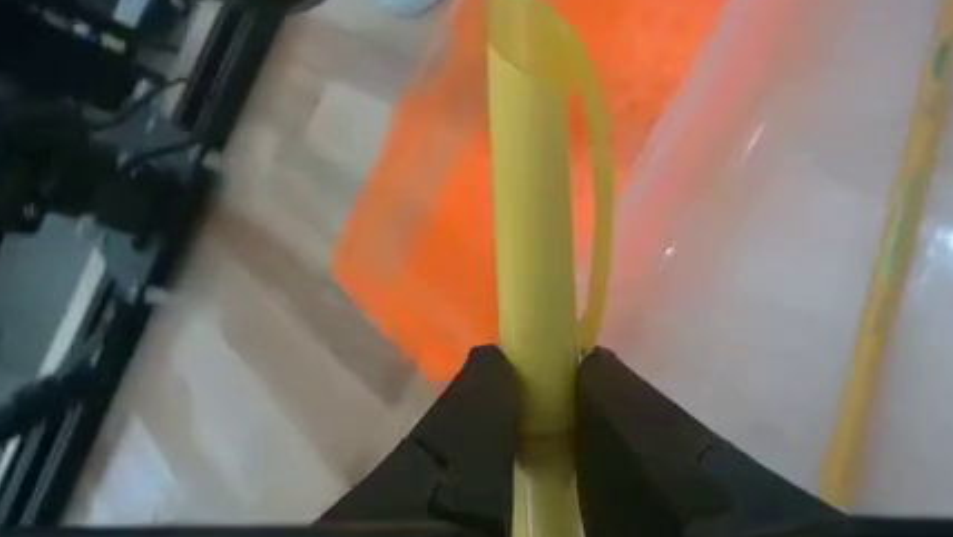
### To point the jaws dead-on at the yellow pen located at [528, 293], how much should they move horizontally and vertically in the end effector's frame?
left: 2 millimeters, up: 15 millimeters

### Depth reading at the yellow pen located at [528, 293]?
100 millimeters

